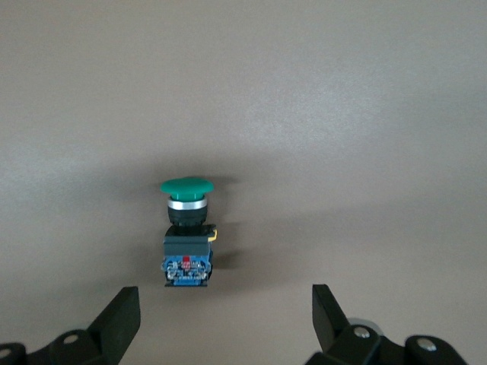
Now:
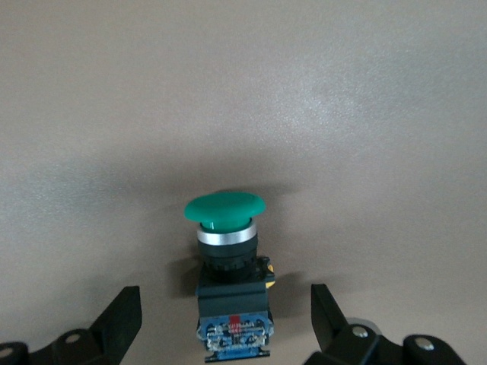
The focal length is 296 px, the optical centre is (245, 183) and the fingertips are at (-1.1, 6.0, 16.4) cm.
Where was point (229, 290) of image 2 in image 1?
[184, 240]
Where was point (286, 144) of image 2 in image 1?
[235, 150]
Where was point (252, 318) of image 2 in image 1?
[197, 260]
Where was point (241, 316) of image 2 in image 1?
[190, 257]
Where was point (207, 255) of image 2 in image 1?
[171, 215]
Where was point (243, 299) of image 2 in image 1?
[193, 247]
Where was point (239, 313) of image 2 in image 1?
[189, 255]
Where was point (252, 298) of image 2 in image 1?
[199, 246]
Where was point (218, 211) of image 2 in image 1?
[183, 187]
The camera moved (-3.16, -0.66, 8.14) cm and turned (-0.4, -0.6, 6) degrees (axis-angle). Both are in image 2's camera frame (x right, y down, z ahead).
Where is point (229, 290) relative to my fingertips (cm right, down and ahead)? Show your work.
Match in image 1: (184, 240)
Lens distortion: small
With the camera's turn undone = (184, 240) rotated by (0.4, 0.6, -6) degrees = (193, 244)
Shift in y = 244 − 290 = -46 px
Pixels from centre = 244 − 183 = 61 px
Depth = (focal length × move down − pixels from centre × move ahead) ÷ shift = (296 × (-0.66) − 61 × 8.14) ÷ (-46) = (-195.36 − 496.54) ÷ (-46) = -691.9 ÷ (-46) = 15.0 cm
Right of the camera = (x − centre x) × depth ÷ focal length = (229 − 245) × 15.0 ÷ 296 = -0.8 cm
Down from the camera = (y − centre y) × depth ÷ focal length = (290 − 183) × 15.0 ÷ 296 = 5.4 cm
From the fingertips = (right, down, depth) − fingertips = (-0.8, 5.4, 15.0) − (-1.1, 6.0, 16.4) = (0.3, -0.6, -1.4) cm
Between the fingers? yes
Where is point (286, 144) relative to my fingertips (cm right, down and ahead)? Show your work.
Match in image 1: (235, 150)
Lens distortion: small
With the camera's turn undone = (235, 150) rotated by (0.4, 0.6, -6) degrees = (235, 149)
Shift in x = 235 − 286 = -51 px
Pixels from centre = 235 − 245 = -10 px
Depth = (focal length × move right − pixels from centre × move ahead) ÷ shift = (296 × (-3.16) − (-10) × 8.14) ÷ (-51) = (-935.36 − (-81.4)) ÷ (-51) = -853.96 ÷ (-51) = 16.7 cm
Right of the camera = (x − centre x) × depth ÷ focal length = (286 − 245) × 16.7 ÷ 296 = 2.3 cm
Down from the camera = (y − centre y) × depth ÷ focal length = (144 − 183) × 16.7 ÷ 296 = -2.2 cm
From the fingertips = (right, down, depth) − fingertips = (2.3, -2.2, 16.7) − (-1.1, 6.0, 16.4) = (3.4, -8.2, 0.3) cm
Between the fingers? no
